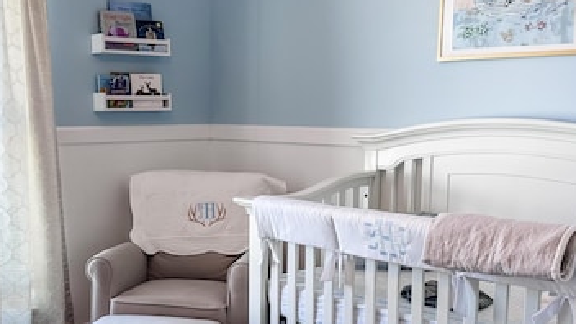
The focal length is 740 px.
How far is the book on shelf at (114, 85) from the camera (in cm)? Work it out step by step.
Endpoints: (97, 83), (131, 83)
Physical size ~ 17.5 cm
Apparent size = 131 - 97 = 34 px
Depth = focal length * physical size / apparent size = 740 * 17.5 / 34 = 380.9 cm
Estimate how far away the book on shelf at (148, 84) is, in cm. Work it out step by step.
Endpoints: (130, 84), (162, 84)
Physical size ~ 17.3 cm
Apparent size = 162 - 130 = 32 px
Depth = focal length * physical size / apparent size = 740 * 17.3 / 32 = 400.1 cm
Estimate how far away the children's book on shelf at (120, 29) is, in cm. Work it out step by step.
Endpoints: (118, 11), (118, 49)
Physical size ~ 19.5 cm
Apparent size = 49 - 11 = 38 px
Depth = focal length * physical size / apparent size = 740 * 19.5 / 38 = 379.7 cm
